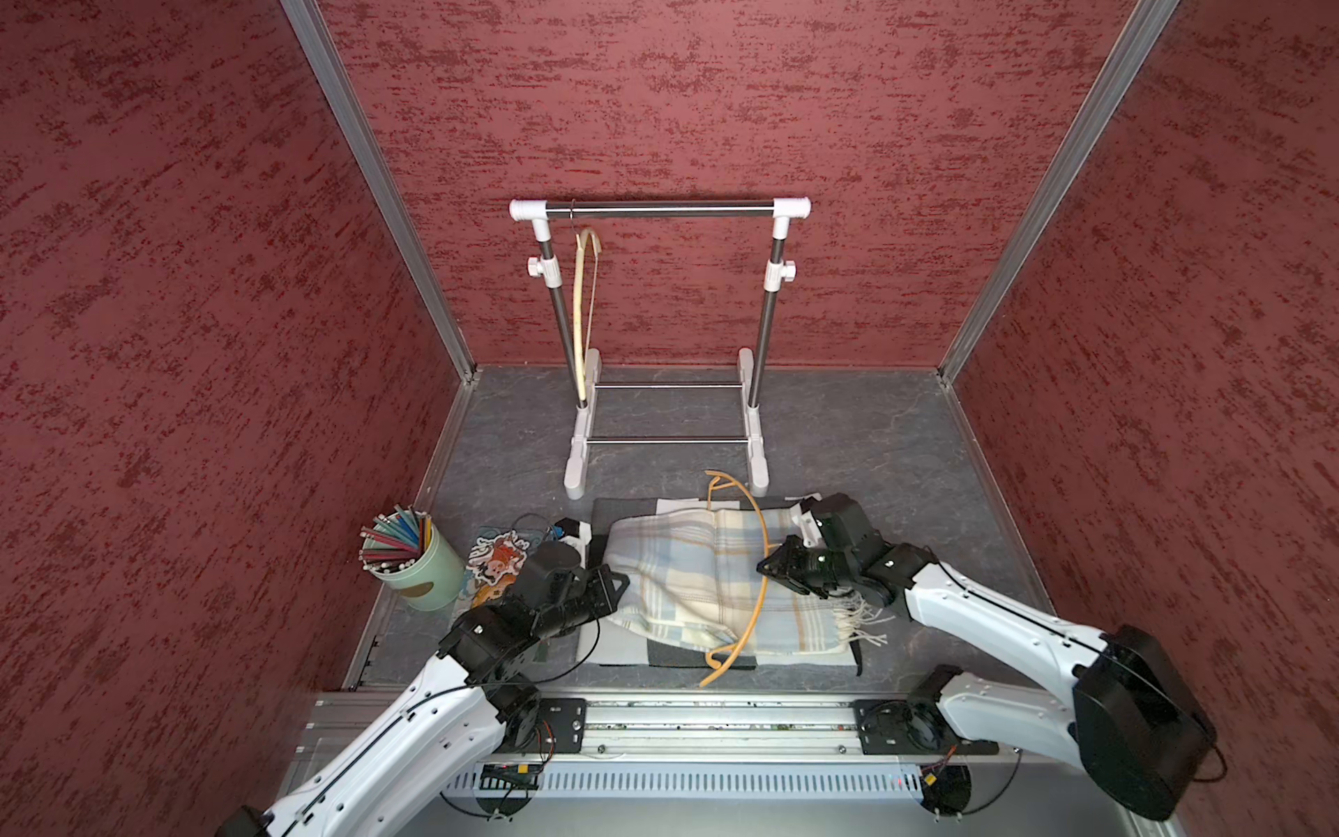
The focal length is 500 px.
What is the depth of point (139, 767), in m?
0.521
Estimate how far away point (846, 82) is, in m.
0.789
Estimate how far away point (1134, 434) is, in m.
0.760
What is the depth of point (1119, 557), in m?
0.781
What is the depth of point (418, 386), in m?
1.054
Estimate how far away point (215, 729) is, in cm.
60.6
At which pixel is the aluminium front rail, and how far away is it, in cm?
(628, 729), 76.8 cm
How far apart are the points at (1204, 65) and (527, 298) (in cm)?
113.9
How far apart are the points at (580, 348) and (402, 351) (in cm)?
47.7
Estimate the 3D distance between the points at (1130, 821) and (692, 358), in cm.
107.6
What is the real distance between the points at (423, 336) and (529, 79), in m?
0.560
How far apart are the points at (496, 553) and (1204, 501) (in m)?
1.067
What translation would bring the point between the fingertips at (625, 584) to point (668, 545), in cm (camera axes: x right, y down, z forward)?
6.4, -3.8, 8.5
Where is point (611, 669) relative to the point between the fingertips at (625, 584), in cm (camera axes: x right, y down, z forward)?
-2.4, 14.2, 1.5
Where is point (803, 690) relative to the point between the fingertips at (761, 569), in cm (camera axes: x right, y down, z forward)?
6.0, 18.0, -3.8
